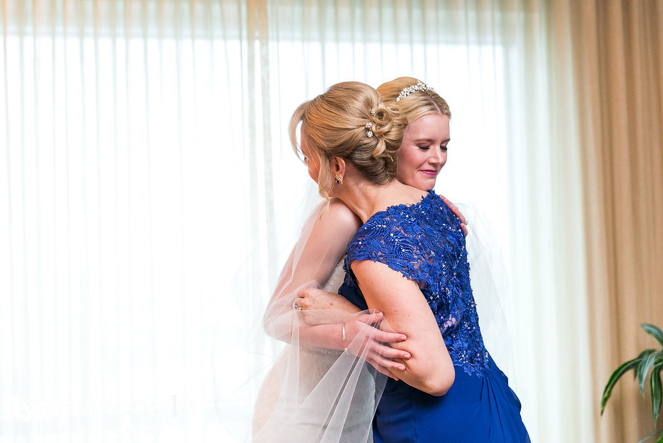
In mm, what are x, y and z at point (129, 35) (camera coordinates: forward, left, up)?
(3189, 1127, 1038)

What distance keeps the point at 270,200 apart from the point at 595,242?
1.91m

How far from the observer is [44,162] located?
3148 millimetres

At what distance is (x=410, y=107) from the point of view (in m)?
1.51

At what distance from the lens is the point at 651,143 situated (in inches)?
133

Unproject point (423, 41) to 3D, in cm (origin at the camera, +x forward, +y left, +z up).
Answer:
(333, -54, 105)

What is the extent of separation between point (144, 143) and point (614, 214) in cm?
276

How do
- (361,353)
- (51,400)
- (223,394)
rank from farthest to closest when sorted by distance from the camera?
(51,400) > (223,394) > (361,353)

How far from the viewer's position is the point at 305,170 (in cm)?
323

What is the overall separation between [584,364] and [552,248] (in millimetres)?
713

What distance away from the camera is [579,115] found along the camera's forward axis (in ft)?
11.2

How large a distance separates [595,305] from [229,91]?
2.46 metres

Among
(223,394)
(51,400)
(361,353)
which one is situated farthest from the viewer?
(51,400)

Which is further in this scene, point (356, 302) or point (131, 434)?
point (131, 434)

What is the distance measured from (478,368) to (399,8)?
8.17 feet

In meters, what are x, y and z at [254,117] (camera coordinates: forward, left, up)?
(3.22, 0.44, 0.58)

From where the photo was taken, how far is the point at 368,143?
1.39 meters

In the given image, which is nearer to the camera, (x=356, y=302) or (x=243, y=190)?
(x=356, y=302)

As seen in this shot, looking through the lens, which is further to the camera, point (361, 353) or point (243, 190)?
point (243, 190)

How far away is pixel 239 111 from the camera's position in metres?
3.23

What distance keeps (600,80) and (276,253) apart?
8.35ft

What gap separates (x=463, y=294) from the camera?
1449 mm

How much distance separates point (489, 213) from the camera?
11.0 ft
